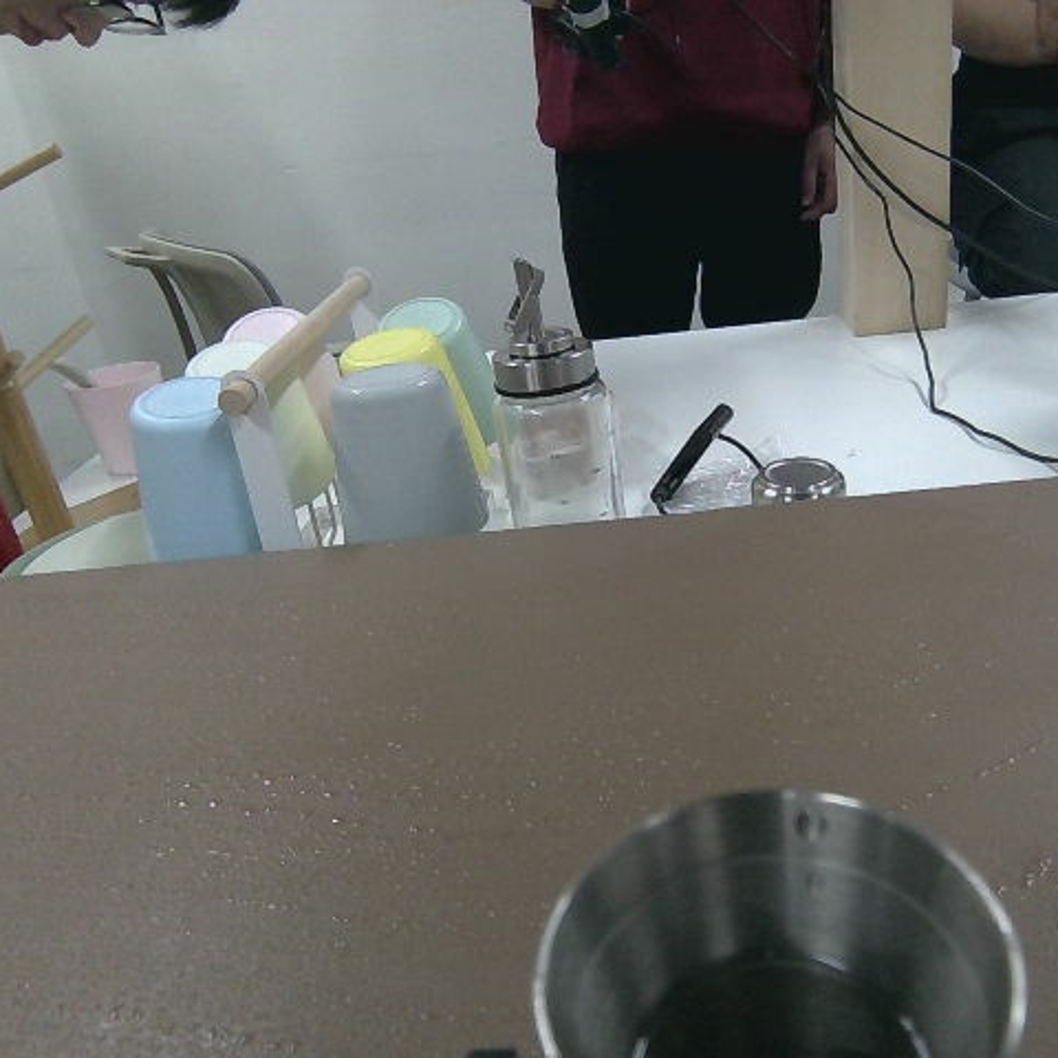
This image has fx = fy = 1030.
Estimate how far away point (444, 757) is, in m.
0.322
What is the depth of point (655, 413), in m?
0.893
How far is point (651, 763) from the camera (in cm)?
30.9
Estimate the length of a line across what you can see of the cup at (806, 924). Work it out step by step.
Physical size ~ 4.8 cm
Opposite edges: (547, 924), (1010, 924)
Size in pixels = 1010 - 547 = 463 px
